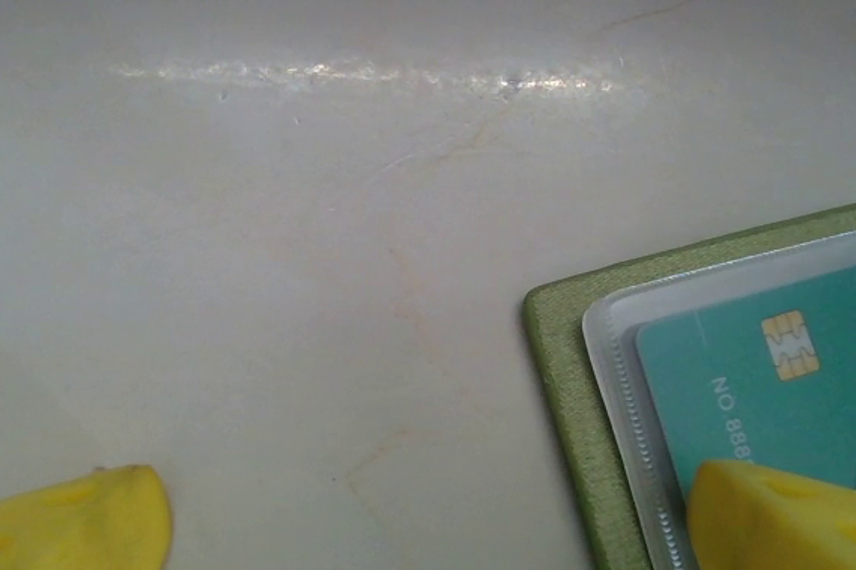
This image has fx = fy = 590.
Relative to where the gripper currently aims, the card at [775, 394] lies 5.9 cm to the right and 1.0 cm up.
